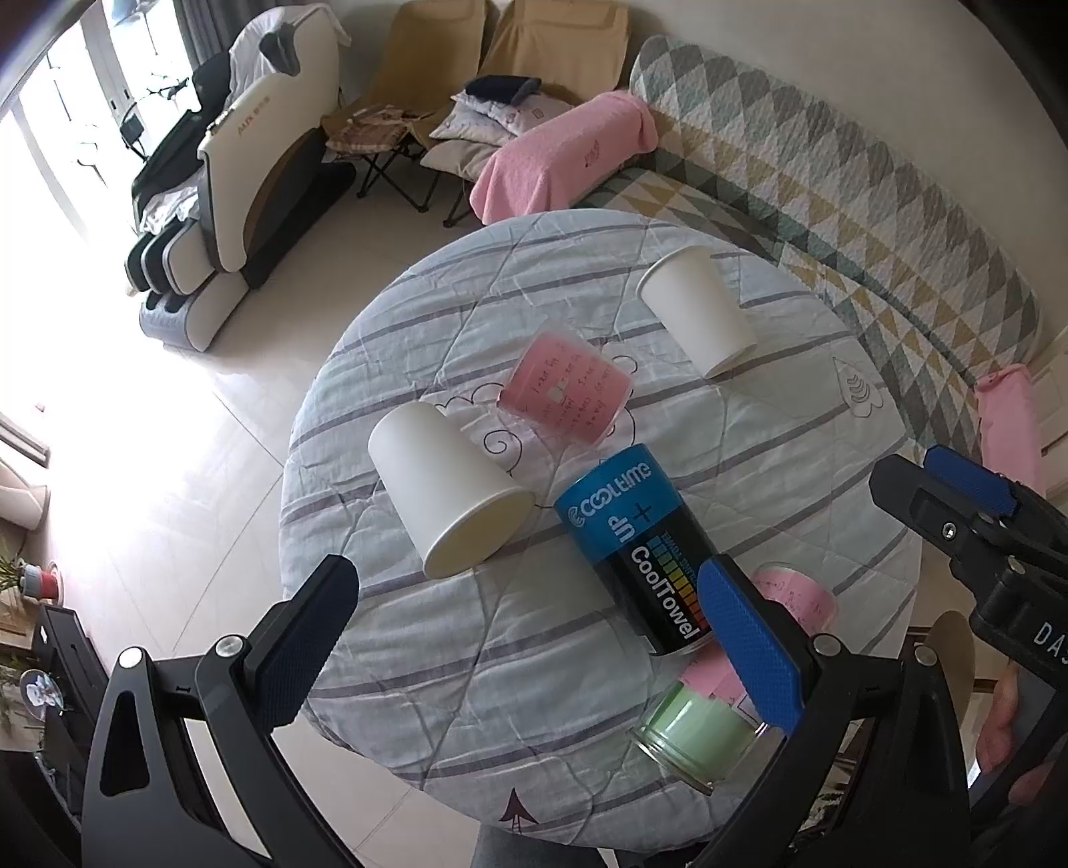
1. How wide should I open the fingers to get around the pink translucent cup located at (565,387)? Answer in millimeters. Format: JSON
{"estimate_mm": 65}
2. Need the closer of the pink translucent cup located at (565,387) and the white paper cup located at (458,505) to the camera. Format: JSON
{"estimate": "white paper cup"}
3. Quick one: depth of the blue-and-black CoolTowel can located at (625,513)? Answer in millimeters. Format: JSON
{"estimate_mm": 199}
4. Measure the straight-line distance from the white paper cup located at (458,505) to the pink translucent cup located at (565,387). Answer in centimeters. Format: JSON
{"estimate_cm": 9.4}
